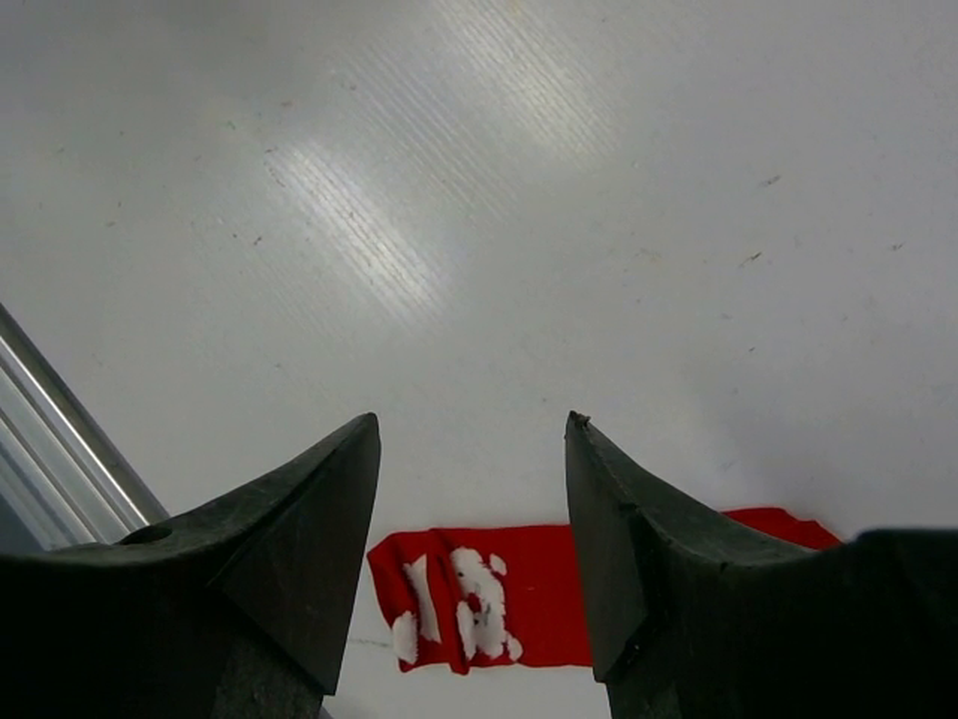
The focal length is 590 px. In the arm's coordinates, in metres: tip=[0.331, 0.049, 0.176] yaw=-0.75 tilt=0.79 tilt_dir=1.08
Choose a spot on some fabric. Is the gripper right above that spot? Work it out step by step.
Fabric: pixel (470, 598)
Going straight down, the gripper lands at: (564, 355)
Offset right in the picture ≈ -0.049 m
Offset up in the picture ≈ -0.138 m
Picture right, in the arm's axes = (cos(yaw), sin(yaw)) = (cos(-0.75), sin(-0.75)) = (0.732, -0.682)
Picture up, in the arm's axes = (-sin(yaw), cos(yaw)) = (0.682, 0.732)
Move = offset right × picture right + offset up × picture up = -0.049 × (0.732, -0.682) + (-0.138) × (0.682, 0.732) = (-0.130, -0.068) m
Goal = tip + move = (0.331, 0.049) + (-0.130, -0.068) = (0.201, -0.019) m
Distance to move = √((-0.130)² + (-0.068)²) = 0.147 m
Lined up (within 0.02 m)? 0.147 ≥ 0.02, so no
